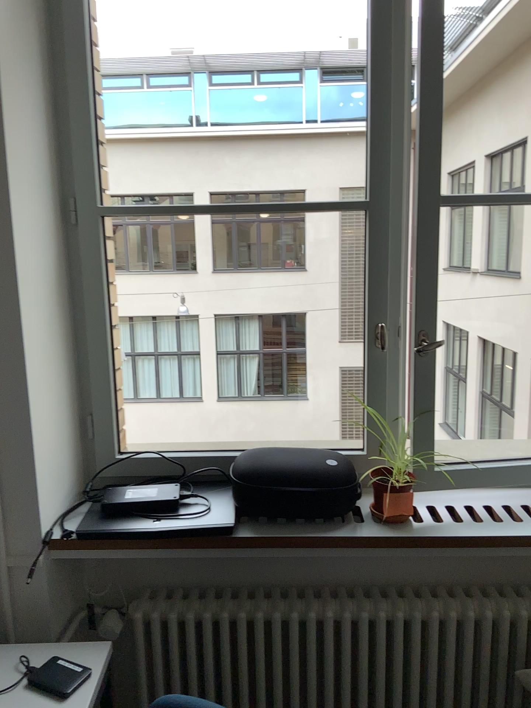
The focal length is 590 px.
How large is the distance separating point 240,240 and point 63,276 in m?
2.25

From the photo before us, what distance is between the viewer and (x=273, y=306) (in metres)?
3.52

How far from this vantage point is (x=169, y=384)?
4.13 meters

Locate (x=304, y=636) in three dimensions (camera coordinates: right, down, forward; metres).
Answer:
(0.11, 0.82, 1.67)

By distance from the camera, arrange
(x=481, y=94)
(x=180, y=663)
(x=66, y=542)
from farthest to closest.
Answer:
(x=481, y=94) → (x=180, y=663) → (x=66, y=542)

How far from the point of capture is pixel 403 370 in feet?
5.23

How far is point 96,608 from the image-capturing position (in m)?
1.65

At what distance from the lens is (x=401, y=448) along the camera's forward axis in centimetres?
160

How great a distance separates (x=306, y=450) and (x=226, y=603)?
0.47 m

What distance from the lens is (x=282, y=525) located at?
1.51 m

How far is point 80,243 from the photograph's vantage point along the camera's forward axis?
5.28 feet

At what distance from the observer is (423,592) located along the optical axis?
166 centimetres

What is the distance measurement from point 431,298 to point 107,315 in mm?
877

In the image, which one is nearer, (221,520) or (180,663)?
(221,520)

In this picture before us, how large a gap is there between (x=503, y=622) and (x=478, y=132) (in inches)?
116

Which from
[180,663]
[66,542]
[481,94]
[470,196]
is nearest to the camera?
[66,542]

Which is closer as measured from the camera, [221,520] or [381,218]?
[221,520]

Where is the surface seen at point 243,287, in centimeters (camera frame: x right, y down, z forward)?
(-13, -35, 352)

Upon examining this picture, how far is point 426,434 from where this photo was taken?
1.55m

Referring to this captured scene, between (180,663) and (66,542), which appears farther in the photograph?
(180,663)

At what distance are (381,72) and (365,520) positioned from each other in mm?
1160

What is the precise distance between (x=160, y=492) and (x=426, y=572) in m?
0.78

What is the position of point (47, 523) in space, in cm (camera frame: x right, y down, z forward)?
(-54, 44, 146)
